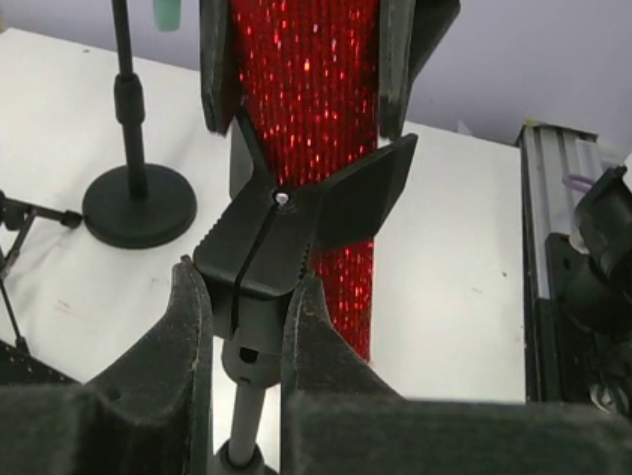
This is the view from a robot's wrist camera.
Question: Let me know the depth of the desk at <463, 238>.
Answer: Around 60.8 cm

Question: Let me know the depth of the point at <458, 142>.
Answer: Around 72.5 cm

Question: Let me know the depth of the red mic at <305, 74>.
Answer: Around 14.3 cm

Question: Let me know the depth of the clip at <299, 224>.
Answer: Around 15.1 cm

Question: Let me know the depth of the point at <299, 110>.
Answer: Around 15.0 cm

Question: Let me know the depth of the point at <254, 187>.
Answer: Around 15.7 cm

